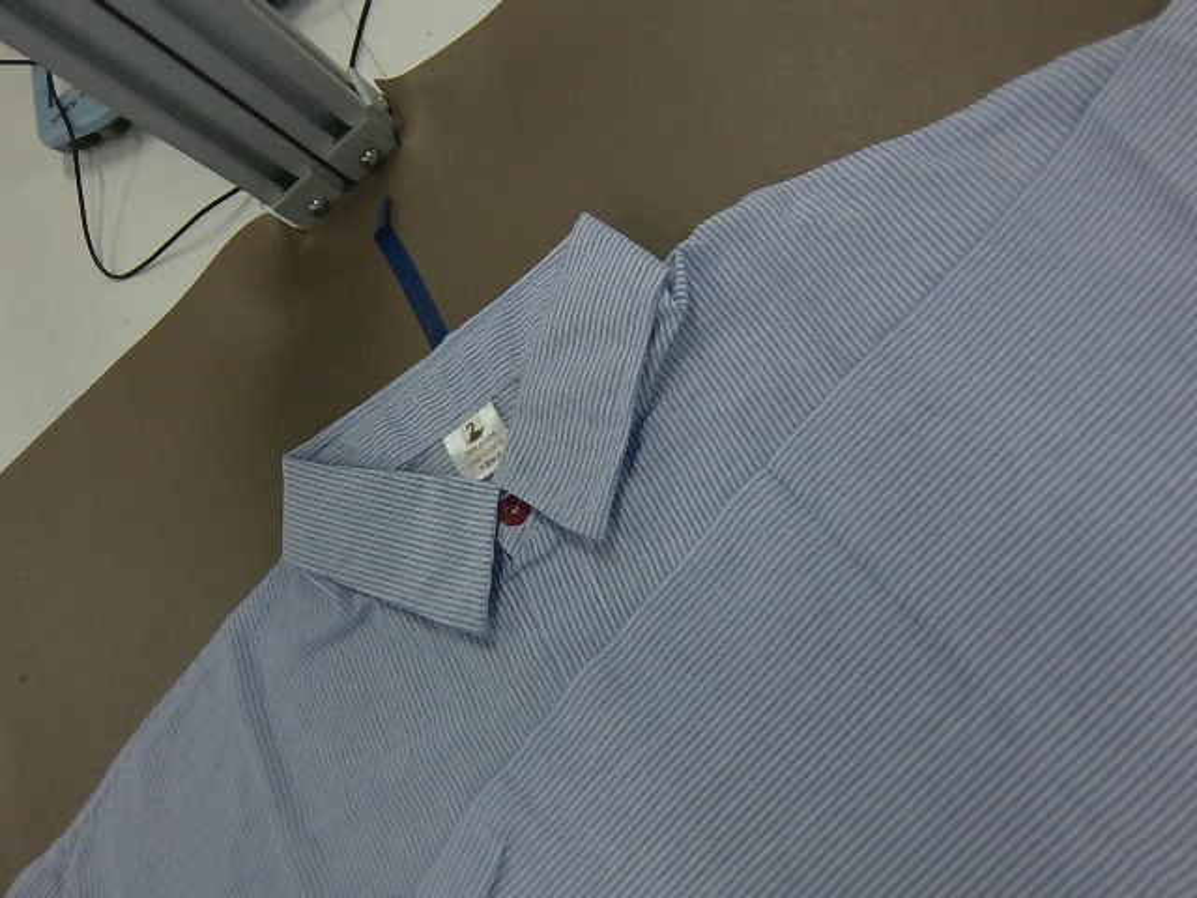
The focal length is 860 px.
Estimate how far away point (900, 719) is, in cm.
24.5
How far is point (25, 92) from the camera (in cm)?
74.9
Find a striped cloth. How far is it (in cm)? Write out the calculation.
Position in the image: (393, 672)
Edge pixels: (487, 310), (848, 757)
Apparent size = √((848 - 487)² + (757 - 310)²) = 575 px
Physical size ≈ 20.7 cm
Distance = focal length × physical size / apparent size = 860 × 20.7 / 575 = 31.0 cm
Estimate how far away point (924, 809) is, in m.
0.237
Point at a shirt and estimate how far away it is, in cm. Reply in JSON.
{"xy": [313, 758], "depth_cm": 33.4}
